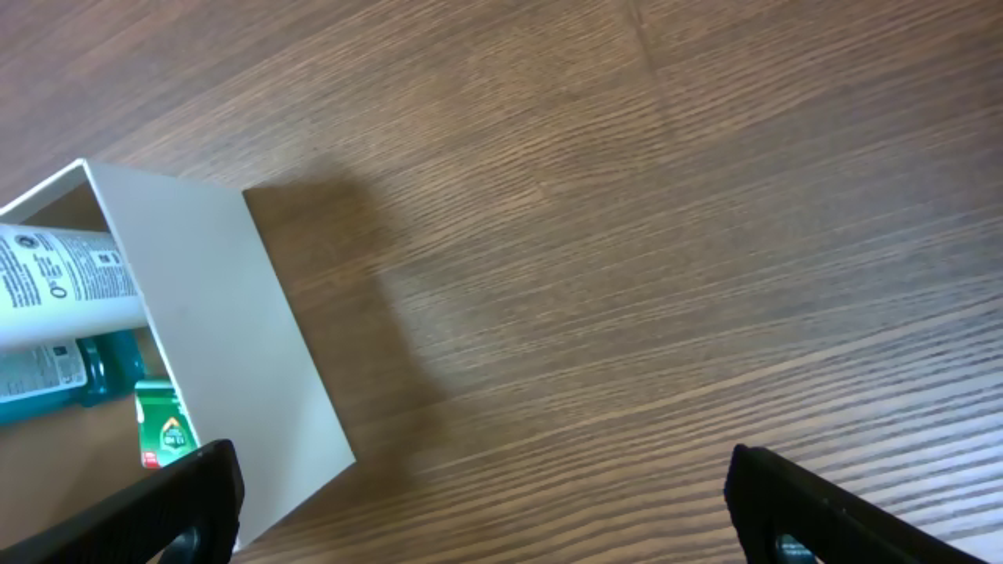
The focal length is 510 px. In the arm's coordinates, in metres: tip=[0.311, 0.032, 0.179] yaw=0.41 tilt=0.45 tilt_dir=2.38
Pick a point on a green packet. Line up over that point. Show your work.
Green packet: pixel (165, 430)
Spot straight below the gripper: (562, 337)
Error right in the picture ~ -0.236 m
Error up in the picture ~ -0.060 m
Picture right, in the arm's axes = (cos(yaw), sin(yaw)) = (cos(0.41), sin(0.41)) = (0.917, 0.399)
Picture up, in the arm's axes = (-sin(yaw), cos(yaw)) = (-0.399, 0.917)
Move = error right * picture right + error up * picture up = -0.236 * (0.917, 0.399) + (-0.060) * (-0.399, 0.917) = (-0.192, -0.149) m
Goal = tip + move = (0.311, 0.032) + (-0.192, -0.149) = (0.119, -0.117) m
Length of the move = sqrt((-0.192)**2 + (-0.149)**2) = 0.243 m
Lined up already (within 0.02 m)? 0.243 >= 0.02, so no
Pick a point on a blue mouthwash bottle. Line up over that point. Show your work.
Blue mouthwash bottle: pixel (85, 370)
Spot straight below the gripper: (562, 337)
Error right in the picture ~ -0.279 m
Error up in the picture ~ -0.023 m
Picture right, in the arm's axes = (cos(yaw), sin(yaw)) = (cos(0.41), sin(0.41)) = (0.917, 0.399)
Picture up, in the arm's axes = (-sin(yaw), cos(yaw)) = (-0.399, 0.917)
Move = error right * picture right + error up * picture up = -0.279 * (0.917, 0.399) + (-0.023) * (-0.399, 0.917) = (-0.247, -0.132) m
Goal = tip + move = (0.311, 0.032) + (-0.247, -0.132) = (0.064, -0.100) m
Length of the move = sqrt((-0.247)**2 + (-0.132)**2) = 0.280 m
Lined up already (within 0.02 m)? 0.280 >= 0.02, so no
